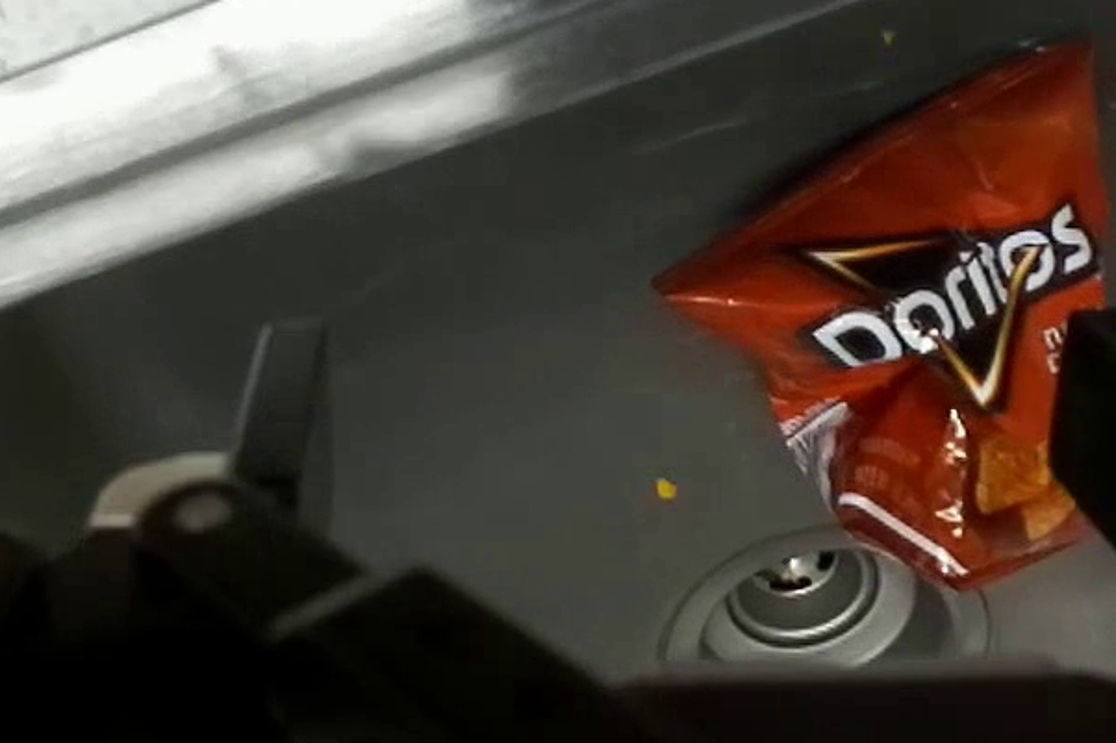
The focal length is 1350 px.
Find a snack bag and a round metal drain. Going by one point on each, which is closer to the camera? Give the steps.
Snack bag: at (898, 288), depth: about 34.0 cm
Round metal drain: at (807, 597), depth: about 47.9 cm
Depths: 34.0 < 47.9
Closer to the camera: snack bag
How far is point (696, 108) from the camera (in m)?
0.37
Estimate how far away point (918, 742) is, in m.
0.09
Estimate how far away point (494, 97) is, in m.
0.23
